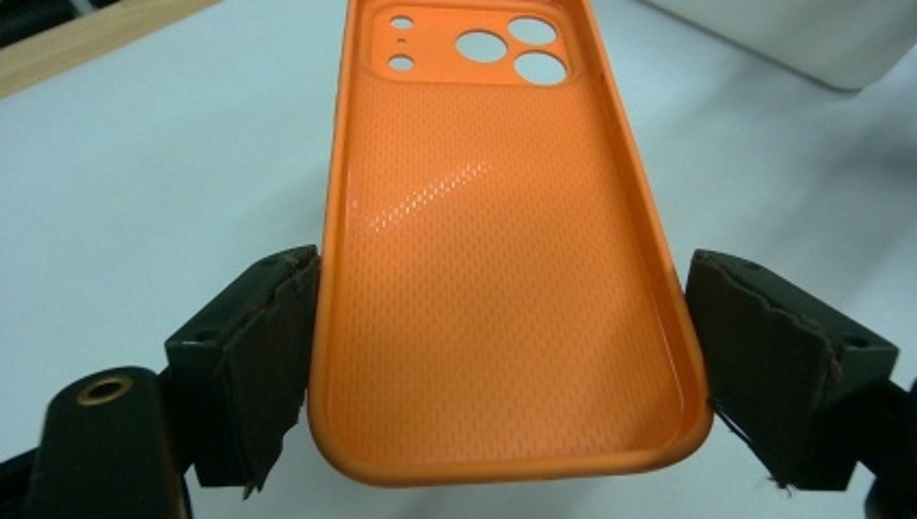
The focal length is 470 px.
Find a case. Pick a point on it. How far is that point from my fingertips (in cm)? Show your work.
Where the fingertips would meet: pixel (498, 291), depth ~ 11.4 cm
Case: pixel (498, 247), depth ~ 10.3 cm
Ahead = object depth - fingertip depth = 10.3 - 11.4 = -1.1 cm
Right of the fingertips ~ -0.1 cm
Down from the fingertips ~ -1.0 cm
Distance = sqrt(ahead**2 + right**2 + down**2) = sqrt((-1.1)**2 + (-0.1)**2 + (-1.0)**2) = 1.5 cm
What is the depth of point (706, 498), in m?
0.166
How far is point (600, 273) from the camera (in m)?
0.101
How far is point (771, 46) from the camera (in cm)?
28.1
